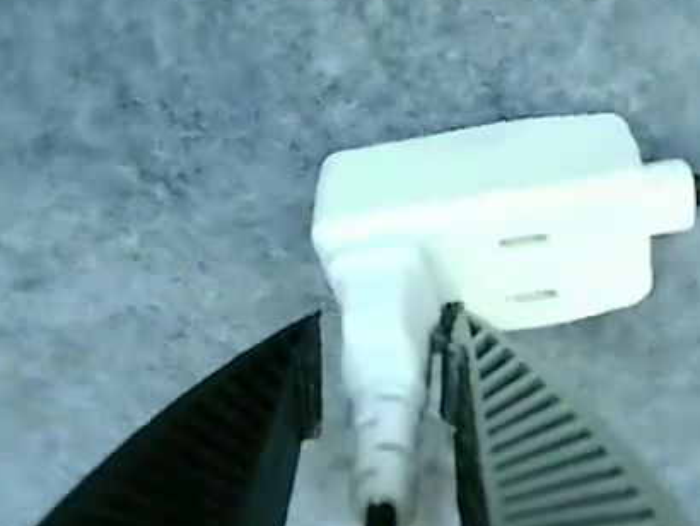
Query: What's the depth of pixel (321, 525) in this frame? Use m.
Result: roughly 0.206 m
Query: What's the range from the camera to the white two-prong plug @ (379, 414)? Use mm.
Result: roughly 107 mm
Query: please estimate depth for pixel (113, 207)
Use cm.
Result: roughly 11.7 cm
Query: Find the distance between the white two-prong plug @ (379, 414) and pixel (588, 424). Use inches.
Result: roughly 1.1 in
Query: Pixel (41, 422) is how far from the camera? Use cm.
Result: roughly 17.1 cm
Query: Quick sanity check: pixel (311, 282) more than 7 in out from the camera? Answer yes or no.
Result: no
